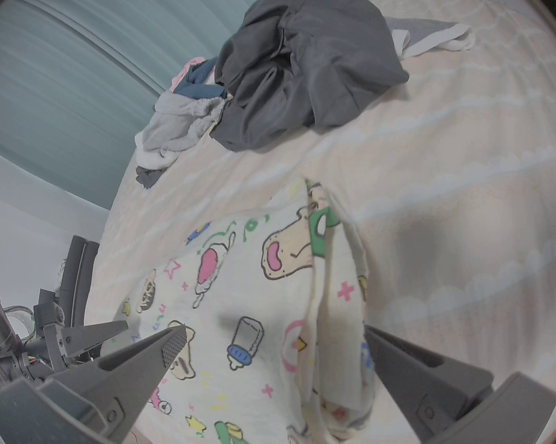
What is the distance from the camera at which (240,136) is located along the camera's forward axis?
0.208 m

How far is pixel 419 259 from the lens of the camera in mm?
97

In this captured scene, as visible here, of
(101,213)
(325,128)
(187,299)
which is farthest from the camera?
(101,213)

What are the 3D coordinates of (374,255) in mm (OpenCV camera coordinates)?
(66, 22, 112)

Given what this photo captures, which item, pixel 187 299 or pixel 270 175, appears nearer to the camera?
pixel 187 299

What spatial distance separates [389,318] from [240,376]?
0.317 feet

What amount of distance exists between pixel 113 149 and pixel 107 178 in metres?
0.399

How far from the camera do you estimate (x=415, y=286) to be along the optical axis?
0.092 metres

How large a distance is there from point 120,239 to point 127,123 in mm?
1360

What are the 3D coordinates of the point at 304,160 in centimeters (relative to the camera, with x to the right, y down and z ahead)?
(2.7, -6.2, 17.5)

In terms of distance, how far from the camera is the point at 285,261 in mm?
80

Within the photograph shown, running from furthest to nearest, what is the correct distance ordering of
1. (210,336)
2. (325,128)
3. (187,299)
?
(325,128), (187,299), (210,336)

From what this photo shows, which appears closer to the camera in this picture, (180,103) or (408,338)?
(408,338)

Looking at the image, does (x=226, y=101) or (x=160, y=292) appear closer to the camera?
(x=160, y=292)

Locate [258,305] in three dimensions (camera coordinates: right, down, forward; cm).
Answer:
(-1.0, 4.4, 8.7)

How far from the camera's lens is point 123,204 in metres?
0.520

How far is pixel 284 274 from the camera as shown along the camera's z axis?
7.9 cm

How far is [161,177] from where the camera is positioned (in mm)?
375

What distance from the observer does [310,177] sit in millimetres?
163

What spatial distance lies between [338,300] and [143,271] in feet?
1.068

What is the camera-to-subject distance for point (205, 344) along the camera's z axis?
98 mm

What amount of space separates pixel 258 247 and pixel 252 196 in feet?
0.342

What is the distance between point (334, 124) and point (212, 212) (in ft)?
0.557
